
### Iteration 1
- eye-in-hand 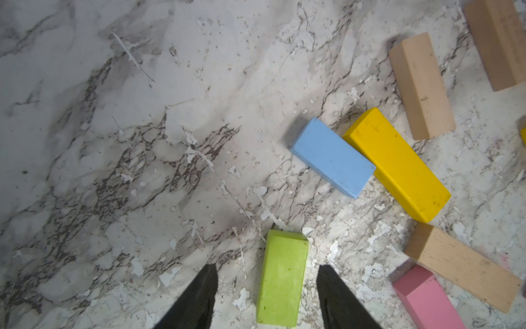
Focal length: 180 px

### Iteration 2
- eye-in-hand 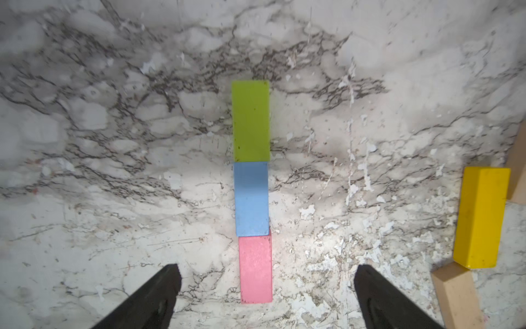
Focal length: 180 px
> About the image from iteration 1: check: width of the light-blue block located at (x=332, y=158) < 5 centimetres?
Yes
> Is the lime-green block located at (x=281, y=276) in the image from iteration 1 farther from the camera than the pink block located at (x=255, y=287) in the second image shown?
No
